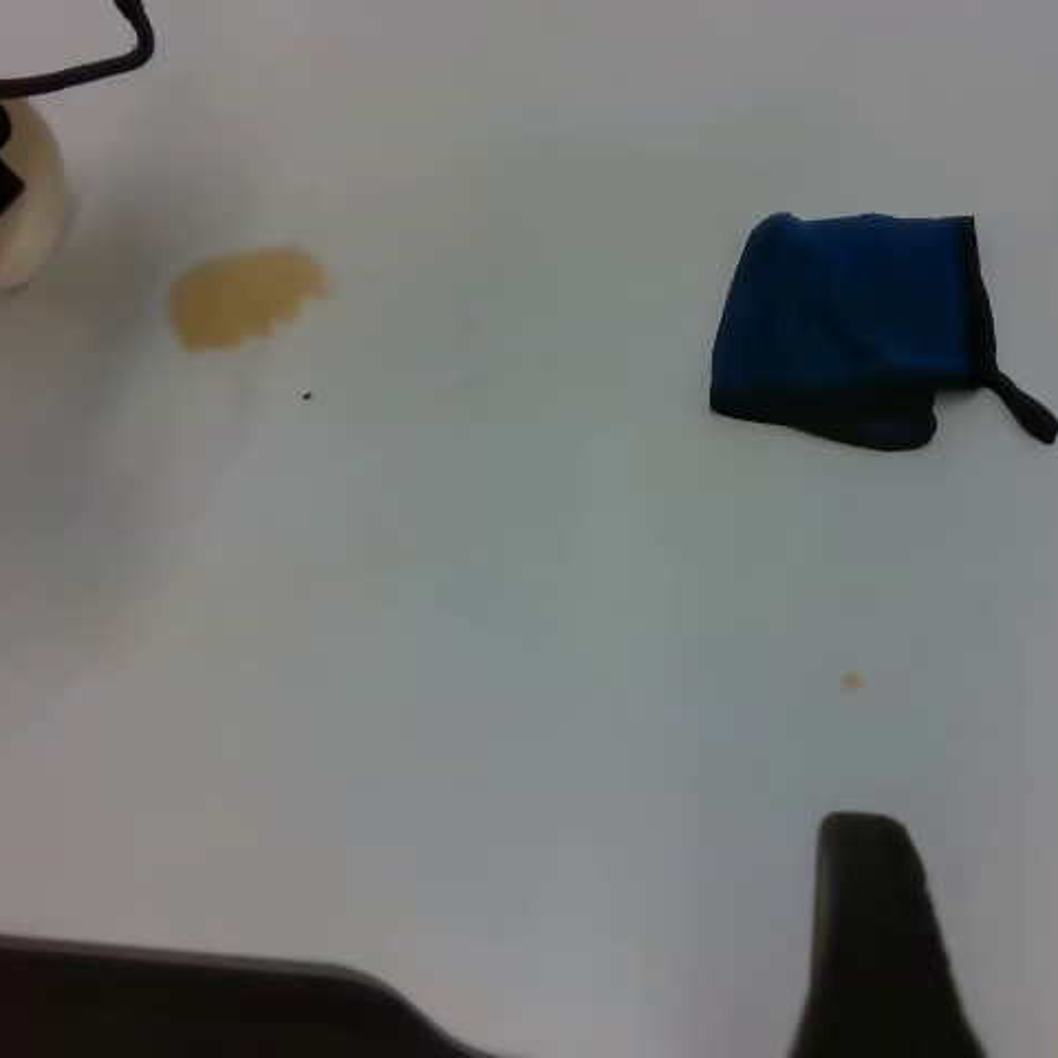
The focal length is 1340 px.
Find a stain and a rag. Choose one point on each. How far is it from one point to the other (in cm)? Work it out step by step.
Stain: pixel (250, 294), depth ≈ 62.4 cm
Rag: pixel (851, 327), depth ≈ 59.8 cm
Gap across the image ≈ 27.5 cm
Depth gap = 62.4 − 59.8 = 2.6 cm
Distance = √(gap across the image² + depth gap²) = √(27.5² + 2.6²) = 27.6 cm
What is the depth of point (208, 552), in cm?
54.7
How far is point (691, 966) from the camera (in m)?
0.457
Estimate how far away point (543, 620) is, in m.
0.530
